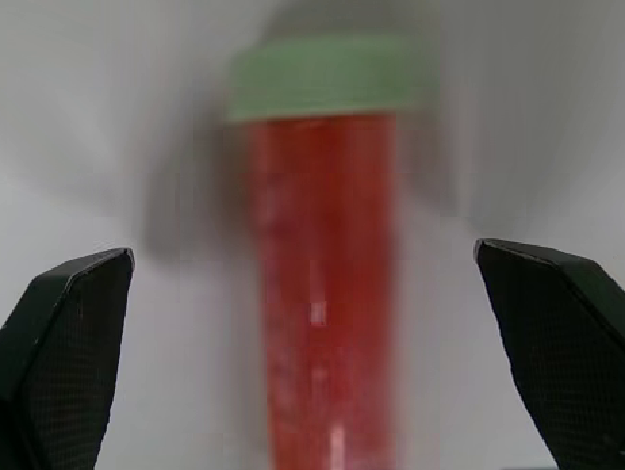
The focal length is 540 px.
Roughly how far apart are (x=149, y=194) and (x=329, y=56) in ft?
0.16

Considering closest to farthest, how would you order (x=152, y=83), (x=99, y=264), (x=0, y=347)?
1. (x=0, y=347)
2. (x=99, y=264)
3. (x=152, y=83)

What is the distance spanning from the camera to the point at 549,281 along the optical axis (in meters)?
0.08

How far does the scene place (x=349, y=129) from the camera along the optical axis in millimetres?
90

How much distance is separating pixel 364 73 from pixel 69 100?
0.200ft

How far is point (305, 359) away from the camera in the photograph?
0.10 m

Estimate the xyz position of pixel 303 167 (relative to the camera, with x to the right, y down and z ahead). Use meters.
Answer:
(-0.002, -0.011, 0.091)

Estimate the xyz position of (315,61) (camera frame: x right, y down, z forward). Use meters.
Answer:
(0.000, -0.027, 0.085)

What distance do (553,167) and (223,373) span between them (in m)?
0.08

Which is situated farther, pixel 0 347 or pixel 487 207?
pixel 487 207

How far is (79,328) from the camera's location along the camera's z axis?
73mm

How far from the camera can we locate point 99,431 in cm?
7.9

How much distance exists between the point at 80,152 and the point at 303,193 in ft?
0.17

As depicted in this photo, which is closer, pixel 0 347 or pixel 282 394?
pixel 0 347

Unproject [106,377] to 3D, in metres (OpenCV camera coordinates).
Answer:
(-0.033, 0.023, 0.083)

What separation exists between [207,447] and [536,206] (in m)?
0.09

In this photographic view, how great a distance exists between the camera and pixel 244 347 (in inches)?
4.71

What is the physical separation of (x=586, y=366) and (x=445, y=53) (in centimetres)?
6.3

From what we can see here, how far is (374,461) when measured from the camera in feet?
0.36

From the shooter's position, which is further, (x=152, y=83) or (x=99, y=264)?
(x=152, y=83)

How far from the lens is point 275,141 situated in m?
0.09

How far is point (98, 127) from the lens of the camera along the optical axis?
10.6 centimetres

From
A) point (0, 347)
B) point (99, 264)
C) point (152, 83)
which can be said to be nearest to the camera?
point (0, 347)
